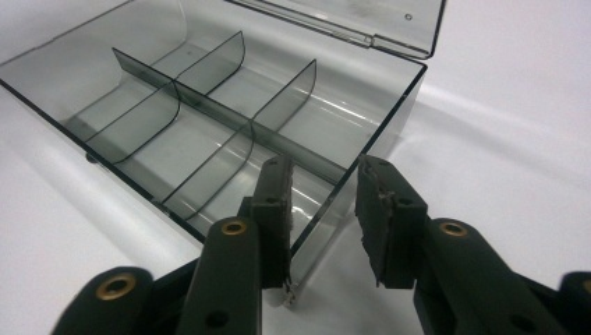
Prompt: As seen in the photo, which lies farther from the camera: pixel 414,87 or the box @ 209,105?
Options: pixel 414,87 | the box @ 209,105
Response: the box @ 209,105

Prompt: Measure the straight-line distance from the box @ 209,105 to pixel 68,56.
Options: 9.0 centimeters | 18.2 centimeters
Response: 9.0 centimeters

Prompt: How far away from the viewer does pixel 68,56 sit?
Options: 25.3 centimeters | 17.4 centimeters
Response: 17.4 centimeters

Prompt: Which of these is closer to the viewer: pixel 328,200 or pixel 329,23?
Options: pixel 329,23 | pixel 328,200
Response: pixel 328,200

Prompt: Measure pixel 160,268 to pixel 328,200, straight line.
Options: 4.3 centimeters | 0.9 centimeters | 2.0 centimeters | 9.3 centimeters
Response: 9.3 centimeters

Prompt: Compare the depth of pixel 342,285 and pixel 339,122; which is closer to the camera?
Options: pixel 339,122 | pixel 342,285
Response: pixel 342,285

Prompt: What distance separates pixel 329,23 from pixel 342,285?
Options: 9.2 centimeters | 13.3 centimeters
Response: 13.3 centimeters

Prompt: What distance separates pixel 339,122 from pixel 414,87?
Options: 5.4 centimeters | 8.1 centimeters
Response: 5.4 centimeters

